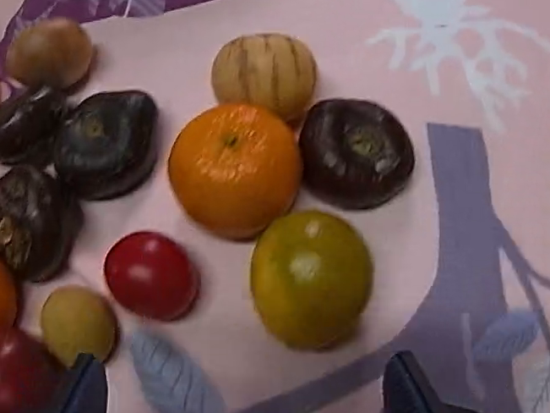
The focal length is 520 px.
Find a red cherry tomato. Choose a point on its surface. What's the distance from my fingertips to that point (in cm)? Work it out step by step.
Where the fingertips would meet: at (253, 374), depth ≈ 12.9 cm
Red cherry tomato: at (149, 270), depth ≈ 16.9 cm
Forward = object depth − fingertip depth = 16.9 − 12.9 = 4.0 cm
Right of the fingertips ≈ -3.4 cm
Down from the fingertips ≈ -2.3 cm
Distance = √(forward² + right² + down²) = √(4.0² + (-3.4)² + (-2.3)²) = 5.7 cm
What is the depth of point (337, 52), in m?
0.23
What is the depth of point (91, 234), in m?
0.20
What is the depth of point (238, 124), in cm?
17.0
